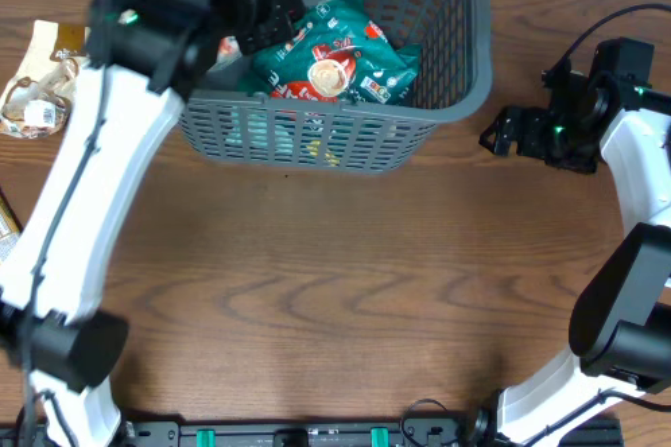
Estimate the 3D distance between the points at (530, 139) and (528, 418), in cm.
34.9
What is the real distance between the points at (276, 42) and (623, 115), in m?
0.344
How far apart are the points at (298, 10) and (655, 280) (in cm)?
37.3
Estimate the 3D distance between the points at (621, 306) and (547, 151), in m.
0.353
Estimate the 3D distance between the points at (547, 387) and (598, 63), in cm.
37.5
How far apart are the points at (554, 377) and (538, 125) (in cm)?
34.2
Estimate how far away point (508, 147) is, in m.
0.816
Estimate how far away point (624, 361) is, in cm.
49.2
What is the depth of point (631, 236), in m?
0.480
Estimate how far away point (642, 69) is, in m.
0.677
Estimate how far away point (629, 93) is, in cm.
61.8
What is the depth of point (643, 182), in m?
0.535
